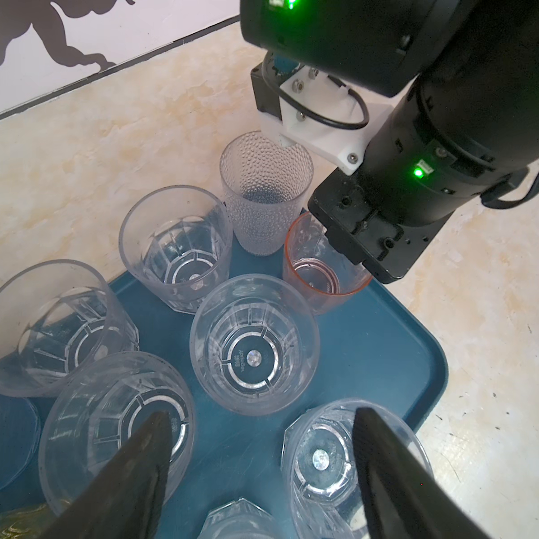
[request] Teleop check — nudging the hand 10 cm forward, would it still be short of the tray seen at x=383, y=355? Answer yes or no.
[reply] yes
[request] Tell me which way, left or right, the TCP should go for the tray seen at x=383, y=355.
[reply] right
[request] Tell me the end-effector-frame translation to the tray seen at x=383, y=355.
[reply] 11.9 cm to the right, then 11.7 cm down, then 15.1 cm forward
